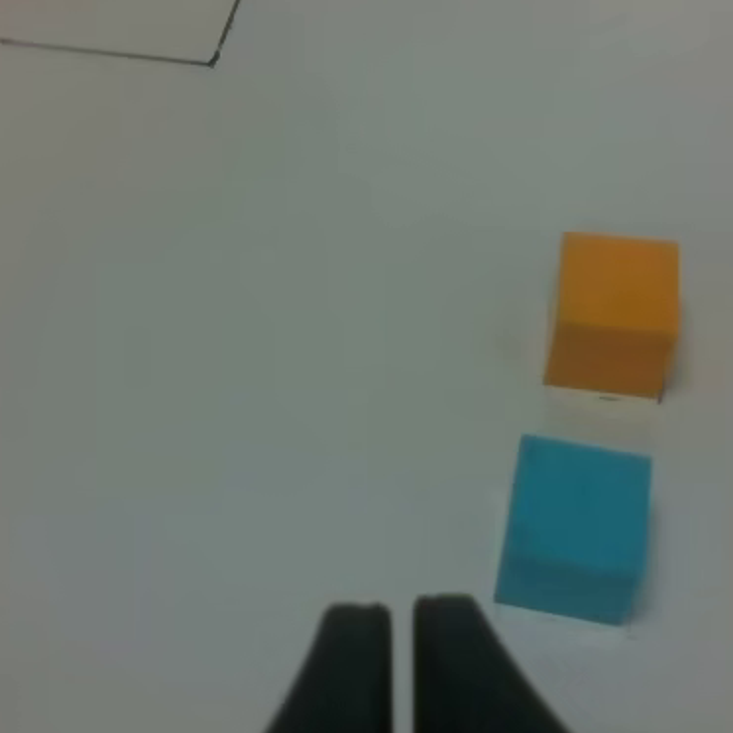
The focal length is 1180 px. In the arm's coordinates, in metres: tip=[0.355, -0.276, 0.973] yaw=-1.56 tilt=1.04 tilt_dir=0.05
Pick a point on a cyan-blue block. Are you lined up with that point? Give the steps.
Cyan-blue block: at (576, 535)
Where the gripper would land, going straight down: below the picture
Offset right in the picture ≈ 0.051 m
Offset up in the picture ≈ 0.123 m
Picture right, in the arm's axes = (cos(yaw), sin(yaw)) = (cos(-1.56), sin(-1.56)) = (0.011, -1.000)
Picture up, in the arm's axes = (-sin(yaw), cos(yaw)) = (1.000, 0.011)
Move = offset right × picture right + offset up × picture up = 0.051 × (0.011, -1.000) + 0.123 × (1.000, 0.011) = (0.124, -0.050) m
New position = tip + move = (0.355, -0.276) + (0.124, -0.050) = (0.479, -0.326) m
Distance to move = √(0.124² + (-0.050)²) = 0.134 m
Lined up (within 0.02 m)? 0.134 ≥ 0.02, so no
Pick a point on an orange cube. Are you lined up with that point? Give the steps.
Orange cube: at (616, 327)
Where the gripper would land, going straight down: below the picture
Offset right in the picture ≈ 0.073 m
Offset up in the picture ≈ 0.199 m
Picture right, in the arm's axes = (cos(yaw), sin(yaw)) = (cos(-1.56), sin(-1.56)) = (0.011, -1.000)
Picture up, in the arm's axes = (-sin(yaw), cos(yaw)) = (1.000, 0.011)
Move = offset right × picture right + offset up × picture up = 0.073 × (0.011, -1.000) + 0.199 × (1.000, 0.011) = (0.200, -0.071) m
New position = tip + move = (0.355, -0.276) + (0.200, -0.071) = (0.555, -0.347) m
Distance to move = √(0.200² + (-0.071)²) = 0.212 m
Lined up (within 0.02 m)? 0.212 ≥ 0.02, so no
